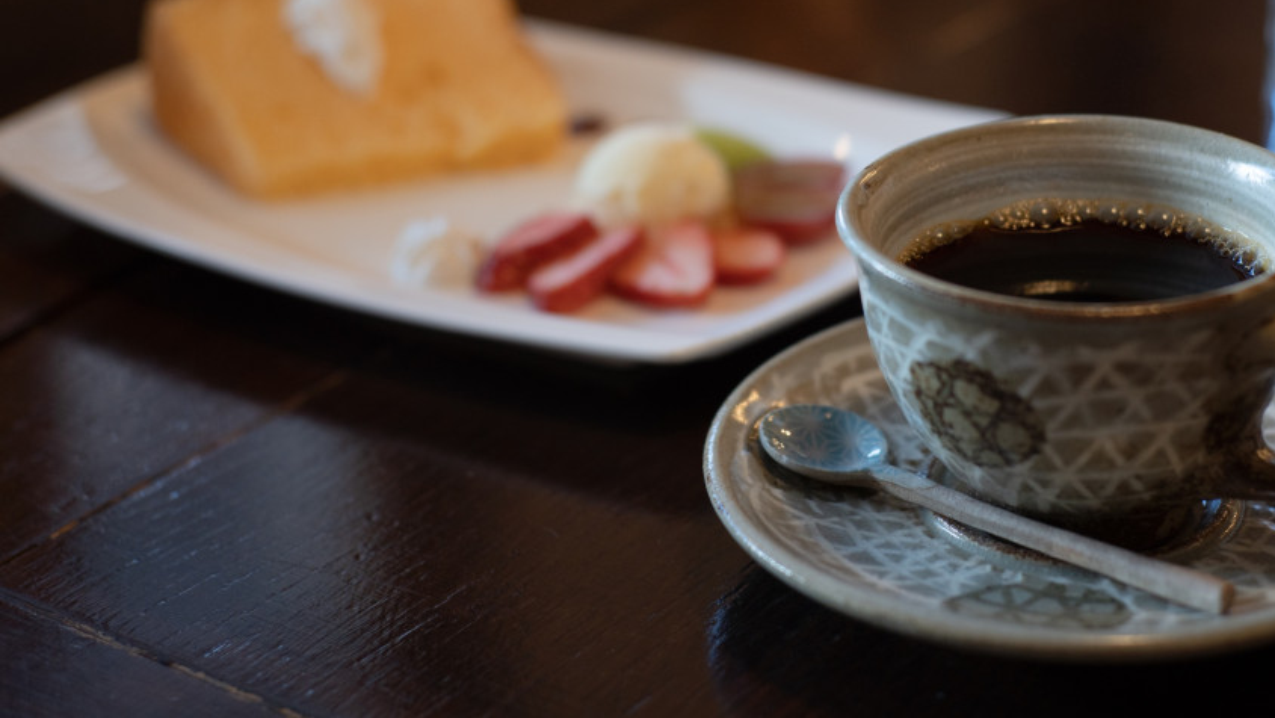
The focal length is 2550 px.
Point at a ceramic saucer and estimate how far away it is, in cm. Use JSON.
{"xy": [1044, 593], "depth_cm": 46.9}
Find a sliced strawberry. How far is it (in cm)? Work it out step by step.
Location: (532, 250)
Endpoints: (473, 281), (586, 216)
Span in pixels = √((586 − 473)² + (281 − 216)²) = 130 px
Real span ≈ 3.2 cm
Distance from the camera = focal length × real span / span in pixels = 2550 × 3.2 / 130 = 62.8 cm
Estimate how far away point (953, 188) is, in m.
0.51
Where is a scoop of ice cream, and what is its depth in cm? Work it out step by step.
Location: (651, 176)
Endpoints: (576, 179), (728, 174)
Span in pixels = √((728 − 576)² + (179 − 174)²) = 152 px
Real span ≈ 4.0 cm
Distance from the camera = focal length × real span / span in pixels = 2550 × 4.0 / 152 = 67.1 cm
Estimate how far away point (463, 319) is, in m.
0.59
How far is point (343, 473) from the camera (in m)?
0.55
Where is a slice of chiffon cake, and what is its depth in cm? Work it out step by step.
Location: (351, 73)
Endpoints: (150, 73), (553, 76)
Span in pixels = √((553 − 150)² + (76 − 73)²) = 403 px
Real span ≈ 11.8 cm
Distance from the camera = focal length × real span / span in pixels = 2550 × 11.8 / 403 = 74.7 cm
